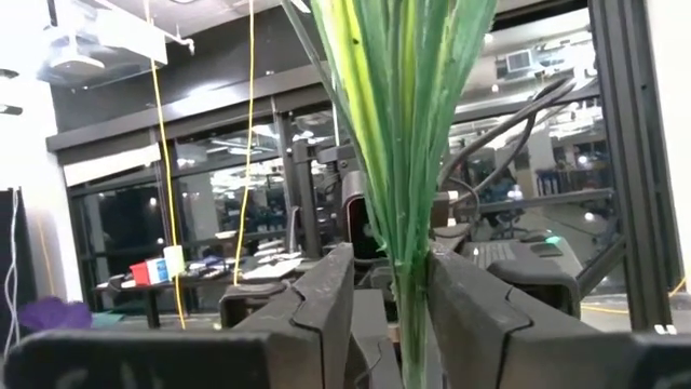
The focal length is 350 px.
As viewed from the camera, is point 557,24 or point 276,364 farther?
point 557,24

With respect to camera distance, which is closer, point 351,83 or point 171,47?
point 351,83

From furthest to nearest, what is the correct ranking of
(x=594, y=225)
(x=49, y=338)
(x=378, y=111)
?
(x=594, y=225), (x=378, y=111), (x=49, y=338)

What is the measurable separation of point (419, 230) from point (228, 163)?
3751mm

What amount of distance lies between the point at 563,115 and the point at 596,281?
3145 millimetres

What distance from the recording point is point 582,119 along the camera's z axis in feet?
9.95

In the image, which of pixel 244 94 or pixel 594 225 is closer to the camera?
pixel 594 225

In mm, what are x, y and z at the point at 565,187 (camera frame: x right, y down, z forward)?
(1918, -93, 3074)

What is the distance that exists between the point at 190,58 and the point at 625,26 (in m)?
3.89

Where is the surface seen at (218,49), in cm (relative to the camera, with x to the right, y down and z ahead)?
(-130.9, -149.7, 349.5)

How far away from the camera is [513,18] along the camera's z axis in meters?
2.98

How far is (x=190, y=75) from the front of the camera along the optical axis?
3.57 m

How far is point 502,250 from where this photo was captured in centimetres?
111.6

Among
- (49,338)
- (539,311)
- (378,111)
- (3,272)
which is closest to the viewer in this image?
(49,338)

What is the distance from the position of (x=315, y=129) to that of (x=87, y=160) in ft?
9.02

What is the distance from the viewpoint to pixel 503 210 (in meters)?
3.24

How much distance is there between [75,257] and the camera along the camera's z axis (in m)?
4.04

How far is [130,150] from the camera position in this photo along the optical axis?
3827mm

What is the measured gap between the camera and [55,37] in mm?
2615

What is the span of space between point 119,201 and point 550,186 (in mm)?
4477

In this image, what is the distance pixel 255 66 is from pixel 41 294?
3.28 metres

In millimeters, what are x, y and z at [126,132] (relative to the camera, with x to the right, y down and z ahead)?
(-2423, -716, 3784)

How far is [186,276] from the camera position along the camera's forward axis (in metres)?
2.16
